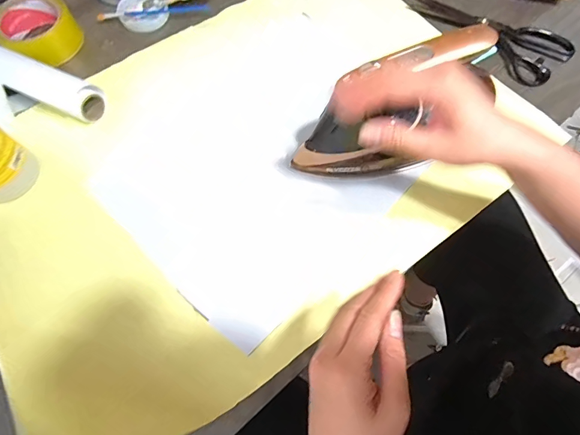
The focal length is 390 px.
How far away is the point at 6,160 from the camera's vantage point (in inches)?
17.75

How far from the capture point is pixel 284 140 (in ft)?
1.661

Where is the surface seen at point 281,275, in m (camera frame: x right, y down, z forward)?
(-0.008, 0.069, 0.458)

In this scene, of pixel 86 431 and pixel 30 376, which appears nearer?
pixel 86 431

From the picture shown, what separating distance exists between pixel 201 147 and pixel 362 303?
32.0 centimetres

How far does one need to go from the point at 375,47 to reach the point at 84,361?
0.540 meters

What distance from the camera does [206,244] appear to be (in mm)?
469

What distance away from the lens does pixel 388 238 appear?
1.512 ft

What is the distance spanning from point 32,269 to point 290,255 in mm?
281

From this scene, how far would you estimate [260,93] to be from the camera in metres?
0.528

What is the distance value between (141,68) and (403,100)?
42.3cm

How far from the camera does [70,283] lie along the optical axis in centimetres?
44.8

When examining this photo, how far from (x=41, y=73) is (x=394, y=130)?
17.62 inches

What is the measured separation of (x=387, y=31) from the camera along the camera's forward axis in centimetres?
58.1

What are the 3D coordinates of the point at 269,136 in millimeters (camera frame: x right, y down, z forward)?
(-26, -105, 508)

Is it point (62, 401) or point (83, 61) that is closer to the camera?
point (62, 401)

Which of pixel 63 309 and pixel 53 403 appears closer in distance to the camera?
pixel 53 403

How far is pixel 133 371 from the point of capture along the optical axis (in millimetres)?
382

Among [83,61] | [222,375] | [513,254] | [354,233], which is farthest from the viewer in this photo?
[83,61]

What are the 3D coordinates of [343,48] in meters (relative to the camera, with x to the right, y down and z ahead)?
(0.081, -0.253, 0.575)

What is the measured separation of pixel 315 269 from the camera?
46.1 centimetres

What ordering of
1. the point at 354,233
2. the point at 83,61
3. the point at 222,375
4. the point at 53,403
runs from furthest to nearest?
the point at 83,61 > the point at 354,233 > the point at 222,375 > the point at 53,403

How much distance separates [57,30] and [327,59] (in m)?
0.373
